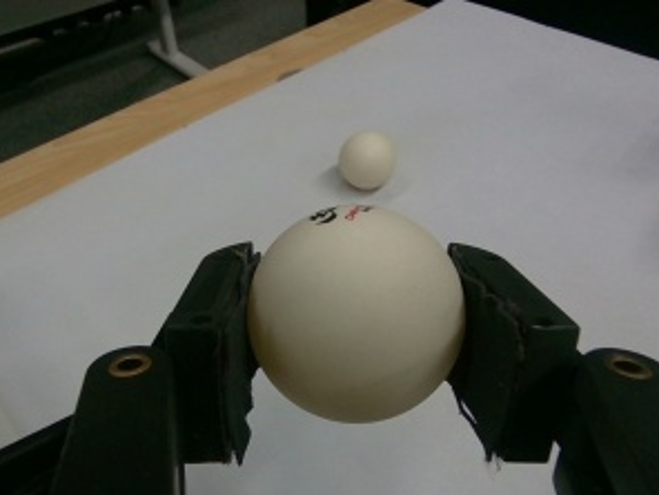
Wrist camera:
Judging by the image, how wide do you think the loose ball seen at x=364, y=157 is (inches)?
Looks like 1.5 in.
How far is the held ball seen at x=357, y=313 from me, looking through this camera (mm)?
69 mm from the camera.
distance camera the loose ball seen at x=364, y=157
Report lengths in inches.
That's 13.0 in.
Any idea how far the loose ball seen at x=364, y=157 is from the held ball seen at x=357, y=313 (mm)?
It's about 275 mm.
